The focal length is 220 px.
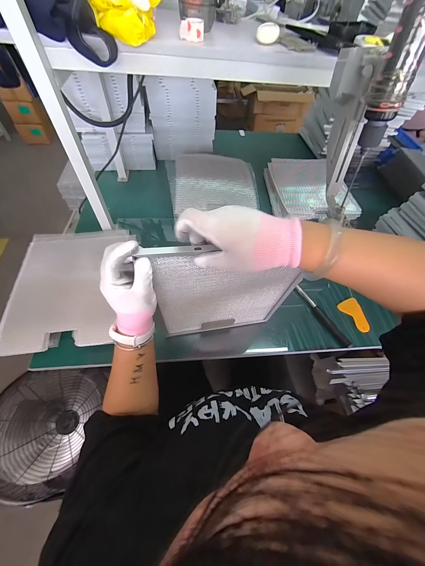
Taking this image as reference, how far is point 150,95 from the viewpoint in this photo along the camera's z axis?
2.577 feet

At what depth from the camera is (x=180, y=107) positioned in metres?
0.839

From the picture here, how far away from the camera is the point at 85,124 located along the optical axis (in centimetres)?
70.0

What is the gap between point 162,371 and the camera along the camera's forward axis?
0.696 meters

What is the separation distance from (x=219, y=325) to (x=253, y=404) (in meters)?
0.241

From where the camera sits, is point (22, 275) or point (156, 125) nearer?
point (22, 275)

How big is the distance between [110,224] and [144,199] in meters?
0.251

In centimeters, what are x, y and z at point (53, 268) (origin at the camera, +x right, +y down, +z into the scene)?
(-43.6, -4.0, 60.1)

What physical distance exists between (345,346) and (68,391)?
1.004 m

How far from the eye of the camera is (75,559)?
25.4 centimetres

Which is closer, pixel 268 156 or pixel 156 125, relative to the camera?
pixel 156 125

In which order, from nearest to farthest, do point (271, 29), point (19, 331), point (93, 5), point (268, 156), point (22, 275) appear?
point (93, 5)
point (271, 29)
point (19, 331)
point (22, 275)
point (268, 156)

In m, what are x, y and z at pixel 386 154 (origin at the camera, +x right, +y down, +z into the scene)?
(0.813, -0.600, 1.026)

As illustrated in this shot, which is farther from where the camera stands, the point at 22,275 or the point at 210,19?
the point at 22,275

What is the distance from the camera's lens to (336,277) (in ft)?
0.884

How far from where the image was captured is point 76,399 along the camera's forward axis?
0.877m

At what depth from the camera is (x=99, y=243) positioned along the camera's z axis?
650mm

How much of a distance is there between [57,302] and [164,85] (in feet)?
2.639

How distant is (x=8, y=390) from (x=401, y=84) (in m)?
1.238

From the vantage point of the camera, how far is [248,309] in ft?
1.753

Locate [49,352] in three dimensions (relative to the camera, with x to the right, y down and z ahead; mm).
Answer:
(-395, 168, 531)

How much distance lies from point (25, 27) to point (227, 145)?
3.301ft

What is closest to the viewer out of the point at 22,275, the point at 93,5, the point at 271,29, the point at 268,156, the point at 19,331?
the point at 93,5
